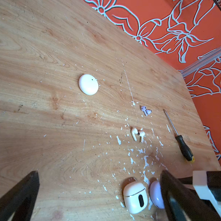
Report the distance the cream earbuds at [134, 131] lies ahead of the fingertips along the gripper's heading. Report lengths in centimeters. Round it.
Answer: 20 centimeters
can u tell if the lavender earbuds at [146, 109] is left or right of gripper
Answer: right
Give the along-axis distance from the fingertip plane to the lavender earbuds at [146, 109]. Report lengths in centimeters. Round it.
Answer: 29 centimeters
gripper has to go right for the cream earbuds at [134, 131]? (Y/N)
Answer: Y
